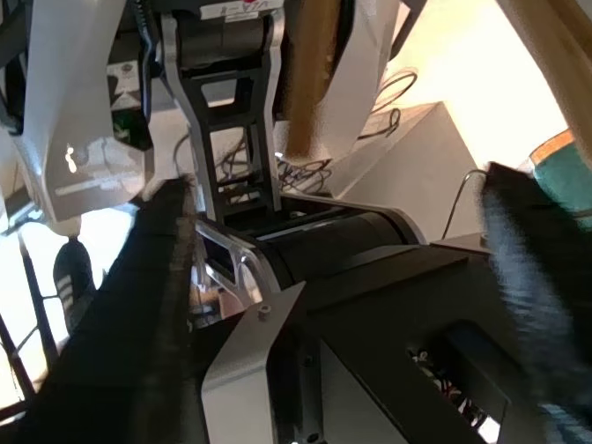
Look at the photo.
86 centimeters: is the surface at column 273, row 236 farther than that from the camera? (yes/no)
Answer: No.
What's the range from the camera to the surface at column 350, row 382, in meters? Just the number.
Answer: 0.410
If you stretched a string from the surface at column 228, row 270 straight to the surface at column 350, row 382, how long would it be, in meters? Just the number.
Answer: 0.300
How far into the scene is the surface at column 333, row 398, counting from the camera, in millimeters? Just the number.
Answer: 440
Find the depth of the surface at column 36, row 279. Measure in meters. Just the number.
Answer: 1.511
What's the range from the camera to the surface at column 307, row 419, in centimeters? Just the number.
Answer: 47.2
